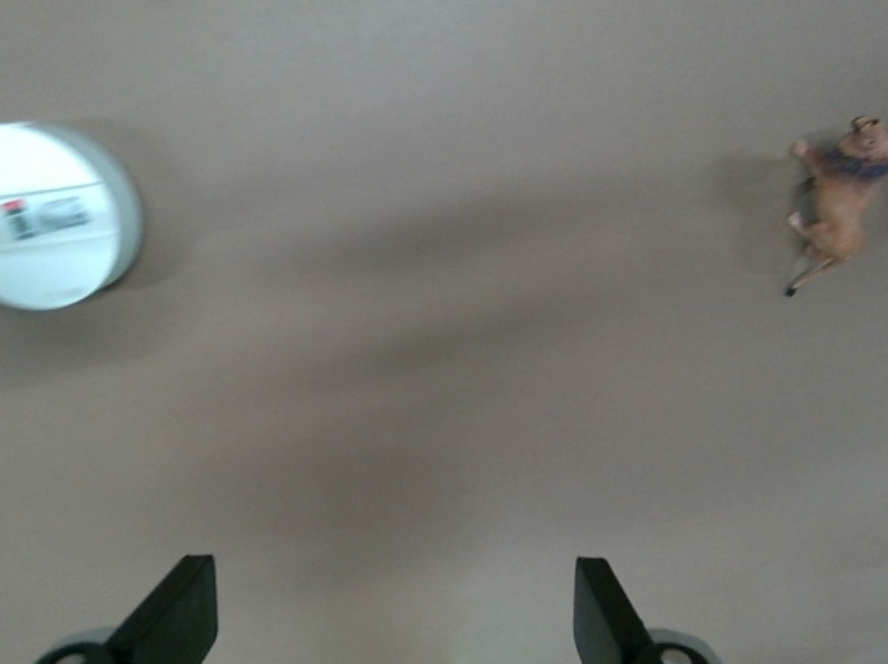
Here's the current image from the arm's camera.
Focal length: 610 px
What left/right and up/down correction puts the brown plush toy dead ahead of the jaws? I need it in mm. right 265 mm / up 147 mm
Along the gripper's forward direction, how far do the fingertips have left to the brown plush toy? I need it in mm. 223 mm
Does the white round-based stand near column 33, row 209 appear on the left or right relative to the tool tip? left
The white round-based stand: how far in front of the fingers, along the direction the hand points? I need it in mm. 238 mm
